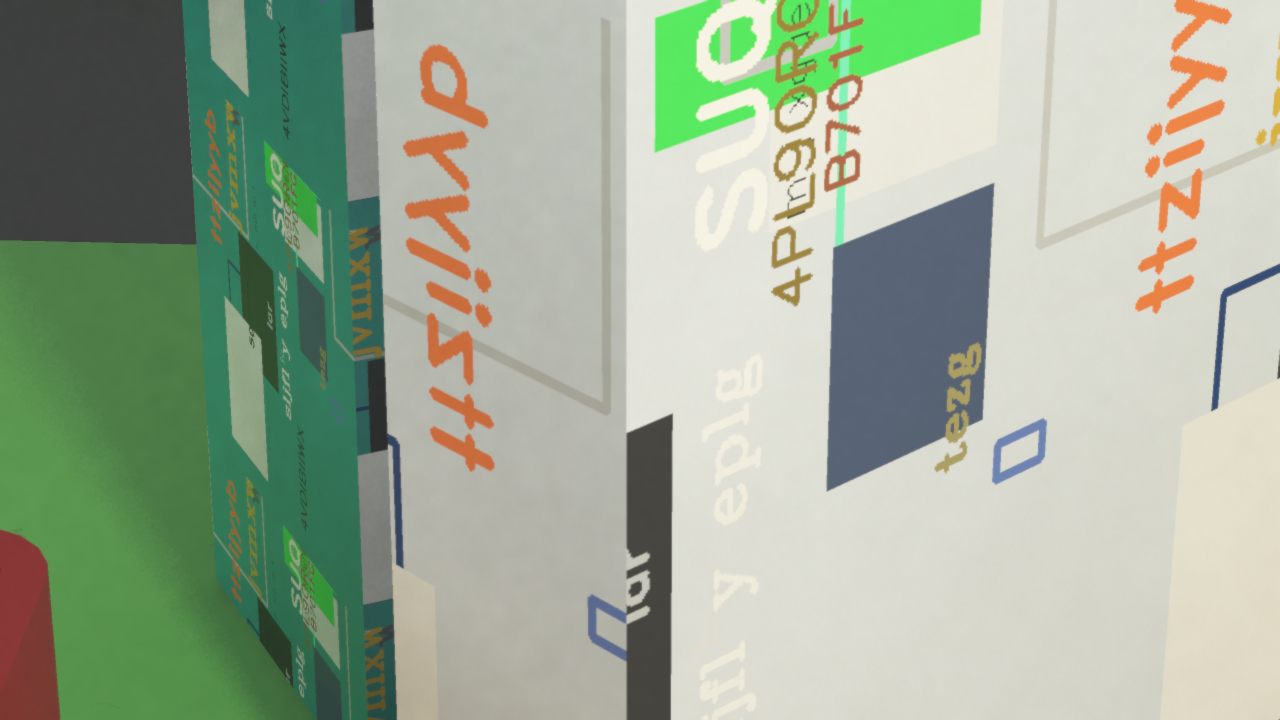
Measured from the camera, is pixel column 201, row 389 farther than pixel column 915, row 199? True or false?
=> true
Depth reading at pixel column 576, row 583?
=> about 52.0 cm
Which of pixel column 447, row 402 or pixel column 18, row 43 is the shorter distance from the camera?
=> pixel column 447, row 402
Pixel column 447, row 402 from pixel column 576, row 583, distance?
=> about 3.4 cm
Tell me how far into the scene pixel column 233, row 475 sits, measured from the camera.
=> about 67.0 cm
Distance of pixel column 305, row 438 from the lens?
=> about 62.3 cm
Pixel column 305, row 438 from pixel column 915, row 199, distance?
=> about 14.2 cm
